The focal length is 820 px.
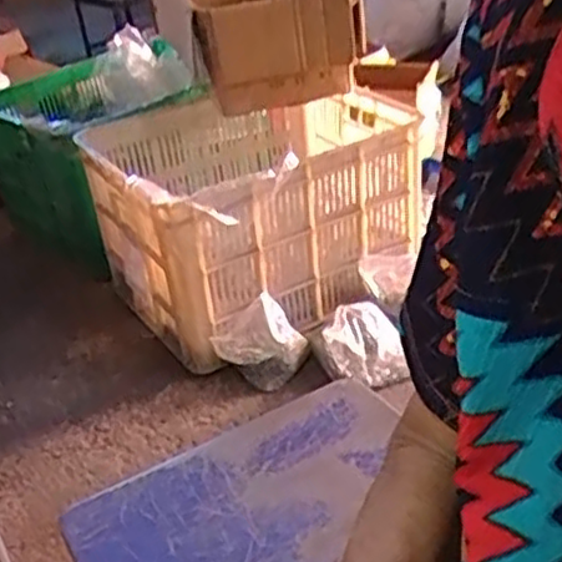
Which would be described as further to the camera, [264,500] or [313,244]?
[313,244]

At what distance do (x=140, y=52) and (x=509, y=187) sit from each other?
6.804 ft

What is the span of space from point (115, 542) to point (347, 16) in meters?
1.095

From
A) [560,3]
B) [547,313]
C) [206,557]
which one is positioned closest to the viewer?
[560,3]

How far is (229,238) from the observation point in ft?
4.894

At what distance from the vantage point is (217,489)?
1.174m

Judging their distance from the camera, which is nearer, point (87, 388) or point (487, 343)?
point (487, 343)

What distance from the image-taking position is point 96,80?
2171 mm

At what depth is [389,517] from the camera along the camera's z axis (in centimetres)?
32.7

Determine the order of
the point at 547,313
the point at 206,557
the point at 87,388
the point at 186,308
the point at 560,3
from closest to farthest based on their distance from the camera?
the point at 560,3 → the point at 547,313 → the point at 206,557 → the point at 186,308 → the point at 87,388

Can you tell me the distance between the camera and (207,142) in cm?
193.1

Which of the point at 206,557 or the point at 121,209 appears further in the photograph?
the point at 121,209

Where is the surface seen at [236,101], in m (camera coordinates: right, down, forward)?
(-0.090, -0.359, 1.671)

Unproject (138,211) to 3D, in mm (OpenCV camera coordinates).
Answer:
(-267, -131, 1561)

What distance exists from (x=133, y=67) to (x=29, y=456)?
1083 millimetres

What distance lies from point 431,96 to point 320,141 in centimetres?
42.2

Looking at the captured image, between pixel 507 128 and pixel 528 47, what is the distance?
0.075 feet

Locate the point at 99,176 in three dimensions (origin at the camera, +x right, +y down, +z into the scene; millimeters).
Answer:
(-364, -209, 1662)

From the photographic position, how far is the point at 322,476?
1163 millimetres

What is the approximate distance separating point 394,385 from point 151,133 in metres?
0.776

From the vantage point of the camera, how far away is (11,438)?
1587 mm

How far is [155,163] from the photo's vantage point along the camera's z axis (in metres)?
1.843

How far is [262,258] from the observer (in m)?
1.561
